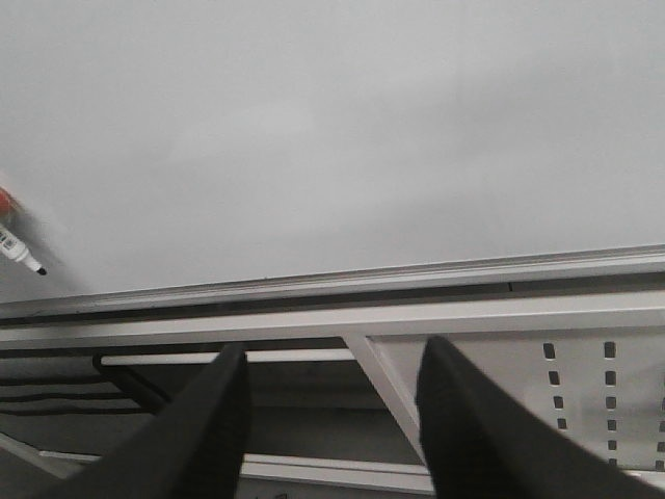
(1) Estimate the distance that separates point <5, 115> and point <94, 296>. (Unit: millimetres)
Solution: 185 mm.
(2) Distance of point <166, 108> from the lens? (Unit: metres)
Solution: 0.278 m.
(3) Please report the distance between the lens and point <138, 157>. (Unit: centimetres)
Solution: 30.8 cm.
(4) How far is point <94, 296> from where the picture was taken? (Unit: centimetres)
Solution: 44.1 cm.
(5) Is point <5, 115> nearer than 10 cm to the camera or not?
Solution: Nope.
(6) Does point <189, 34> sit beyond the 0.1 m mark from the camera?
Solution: Yep.
